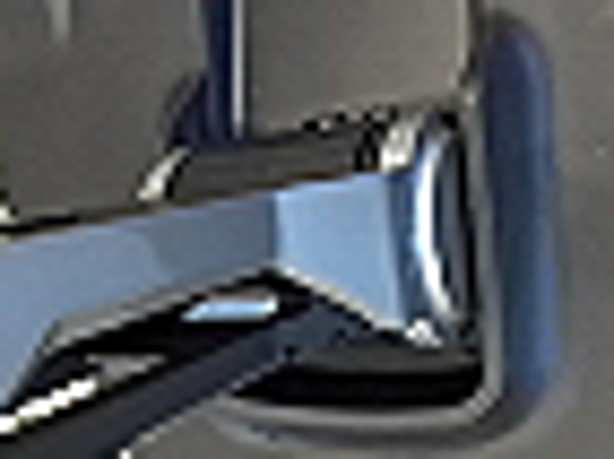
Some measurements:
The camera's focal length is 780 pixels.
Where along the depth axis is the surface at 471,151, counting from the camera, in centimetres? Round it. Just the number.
39
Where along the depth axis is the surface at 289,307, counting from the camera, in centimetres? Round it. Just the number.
32
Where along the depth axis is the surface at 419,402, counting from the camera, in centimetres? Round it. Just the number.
43
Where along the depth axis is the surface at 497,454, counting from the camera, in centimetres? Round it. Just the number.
42
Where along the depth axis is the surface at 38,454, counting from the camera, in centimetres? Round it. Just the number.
21
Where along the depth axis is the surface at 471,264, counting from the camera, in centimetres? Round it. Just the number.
40
